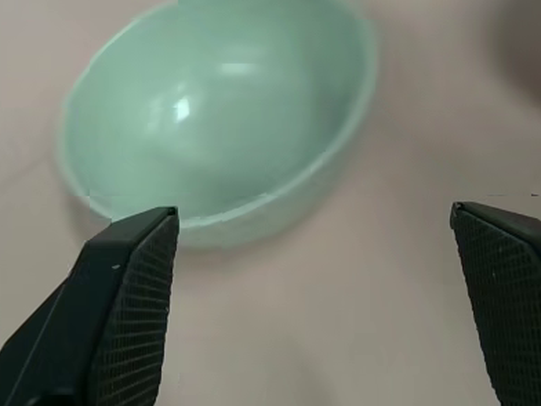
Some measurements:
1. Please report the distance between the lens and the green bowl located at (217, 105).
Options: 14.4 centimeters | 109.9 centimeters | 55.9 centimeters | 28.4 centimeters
28.4 centimeters
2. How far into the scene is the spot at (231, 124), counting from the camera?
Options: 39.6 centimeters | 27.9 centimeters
27.9 centimeters
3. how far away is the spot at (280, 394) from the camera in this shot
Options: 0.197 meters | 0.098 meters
0.197 meters
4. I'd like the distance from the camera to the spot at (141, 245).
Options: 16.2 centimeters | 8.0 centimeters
8.0 centimeters
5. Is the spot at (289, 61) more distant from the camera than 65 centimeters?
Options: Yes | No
No
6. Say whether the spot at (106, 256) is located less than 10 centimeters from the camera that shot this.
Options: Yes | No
Yes
